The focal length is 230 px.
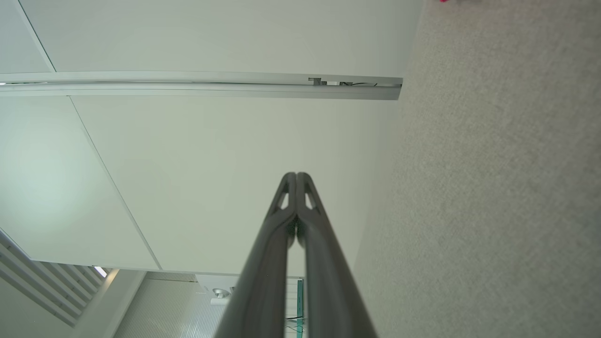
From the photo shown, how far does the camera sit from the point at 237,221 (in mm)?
1004

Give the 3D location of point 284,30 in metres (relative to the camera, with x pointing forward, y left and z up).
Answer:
(0.591, 0.038, 0.347)

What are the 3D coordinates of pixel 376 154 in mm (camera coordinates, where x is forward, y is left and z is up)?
(782, -262, 38)

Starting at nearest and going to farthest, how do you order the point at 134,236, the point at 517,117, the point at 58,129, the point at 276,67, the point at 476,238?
the point at 517,117
the point at 476,238
the point at 276,67
the point at 58,129
the point at 134,236

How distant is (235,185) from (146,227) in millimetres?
519

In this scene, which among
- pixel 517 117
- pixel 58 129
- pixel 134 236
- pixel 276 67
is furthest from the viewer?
pixel 134 236

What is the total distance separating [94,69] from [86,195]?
1.863ft

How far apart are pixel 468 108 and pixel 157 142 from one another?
2.861 ft

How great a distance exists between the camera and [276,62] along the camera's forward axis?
63.7cm

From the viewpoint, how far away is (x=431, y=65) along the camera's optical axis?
26.8 centimetres

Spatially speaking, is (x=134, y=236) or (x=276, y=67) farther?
(x=134, y=236)

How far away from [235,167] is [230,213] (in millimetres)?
245

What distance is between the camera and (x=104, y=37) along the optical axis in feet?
2.008

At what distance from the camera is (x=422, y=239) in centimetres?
26.3

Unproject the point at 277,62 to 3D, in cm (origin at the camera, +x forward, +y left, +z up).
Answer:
(63.7, 5.9, 28.3)

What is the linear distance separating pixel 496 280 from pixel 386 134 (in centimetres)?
62.0

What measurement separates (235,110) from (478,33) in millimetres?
640

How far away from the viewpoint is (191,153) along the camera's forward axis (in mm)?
814

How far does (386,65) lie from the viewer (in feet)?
2.069

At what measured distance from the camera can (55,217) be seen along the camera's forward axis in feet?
3.338

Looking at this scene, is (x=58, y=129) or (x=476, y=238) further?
(x=58, y=129)

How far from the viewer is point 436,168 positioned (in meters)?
0.243

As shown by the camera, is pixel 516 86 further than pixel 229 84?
No
